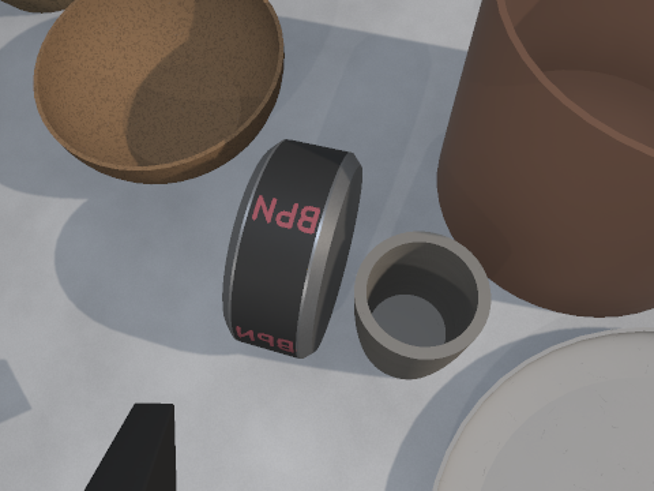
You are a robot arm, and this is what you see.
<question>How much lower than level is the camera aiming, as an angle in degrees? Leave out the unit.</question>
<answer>68</answer>
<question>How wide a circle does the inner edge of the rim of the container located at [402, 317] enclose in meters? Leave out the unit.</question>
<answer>0.039</answer>
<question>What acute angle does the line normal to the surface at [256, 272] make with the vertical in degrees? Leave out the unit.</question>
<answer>34</answer>
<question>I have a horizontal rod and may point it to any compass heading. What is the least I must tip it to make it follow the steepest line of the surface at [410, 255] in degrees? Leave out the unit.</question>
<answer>89</answer>
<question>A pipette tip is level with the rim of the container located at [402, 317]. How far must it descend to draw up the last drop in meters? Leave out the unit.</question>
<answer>0.057</answer>
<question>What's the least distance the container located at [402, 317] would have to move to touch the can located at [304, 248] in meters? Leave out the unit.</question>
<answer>0.010</answer>
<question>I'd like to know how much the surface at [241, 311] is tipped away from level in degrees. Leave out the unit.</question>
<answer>59</answer>
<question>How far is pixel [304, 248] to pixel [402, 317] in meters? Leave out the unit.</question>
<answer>0.087</answer>
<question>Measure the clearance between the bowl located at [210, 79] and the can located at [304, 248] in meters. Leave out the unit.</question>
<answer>0.020</answer>
